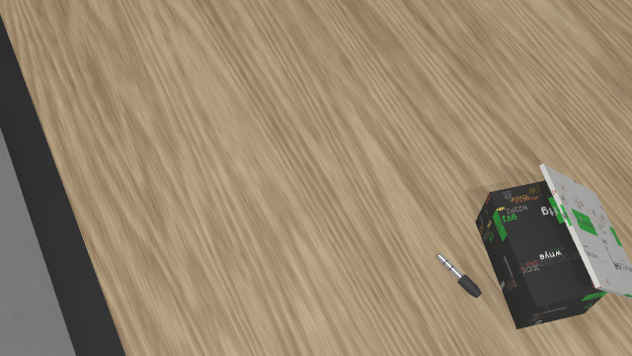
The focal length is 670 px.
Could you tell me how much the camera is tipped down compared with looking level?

60°

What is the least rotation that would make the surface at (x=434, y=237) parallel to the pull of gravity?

90°

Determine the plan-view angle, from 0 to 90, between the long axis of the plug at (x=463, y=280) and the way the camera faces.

40°

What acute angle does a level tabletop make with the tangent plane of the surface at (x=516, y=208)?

0°

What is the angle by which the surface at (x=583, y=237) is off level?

45°

